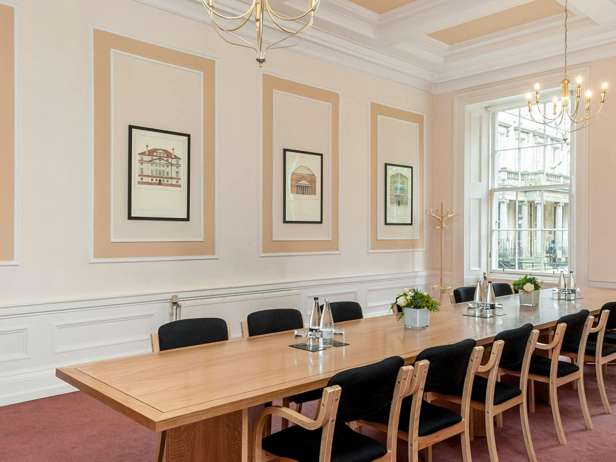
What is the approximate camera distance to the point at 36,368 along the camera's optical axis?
13.8 ft

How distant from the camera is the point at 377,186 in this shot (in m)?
7.04

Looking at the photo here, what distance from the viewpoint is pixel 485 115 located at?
7.81 meters

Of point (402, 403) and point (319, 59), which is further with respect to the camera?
point (319, 59)

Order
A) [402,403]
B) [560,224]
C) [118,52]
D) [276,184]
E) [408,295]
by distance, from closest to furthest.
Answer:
[402,403] < [408,295] < [118,52] < [276,184] < [560,224]

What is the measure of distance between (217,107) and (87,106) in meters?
1.24

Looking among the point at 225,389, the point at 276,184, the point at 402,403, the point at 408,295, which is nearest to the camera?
the point at 225,389

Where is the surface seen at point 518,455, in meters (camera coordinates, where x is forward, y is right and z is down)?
(3.16, 1.24, 1.31)

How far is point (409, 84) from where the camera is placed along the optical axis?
750 cm

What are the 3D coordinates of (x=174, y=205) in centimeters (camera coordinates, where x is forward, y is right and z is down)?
(499, -120, -23)

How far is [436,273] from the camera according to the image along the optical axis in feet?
25.7

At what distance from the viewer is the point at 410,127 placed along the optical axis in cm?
753

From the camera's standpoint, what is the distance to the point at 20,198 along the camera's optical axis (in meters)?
4.16

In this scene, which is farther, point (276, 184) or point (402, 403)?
point (276, 184)

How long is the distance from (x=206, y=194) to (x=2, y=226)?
174cm

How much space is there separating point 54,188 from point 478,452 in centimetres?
359

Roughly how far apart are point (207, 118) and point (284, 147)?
101cm

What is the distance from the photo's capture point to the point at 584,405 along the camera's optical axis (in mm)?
3626

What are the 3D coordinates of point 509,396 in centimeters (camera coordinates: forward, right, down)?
(302, 113, 93)

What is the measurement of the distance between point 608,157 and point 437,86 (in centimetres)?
257

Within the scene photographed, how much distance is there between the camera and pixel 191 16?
16.9 feet

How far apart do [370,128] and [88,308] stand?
13.3 ft

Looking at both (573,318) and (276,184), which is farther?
(276,184)
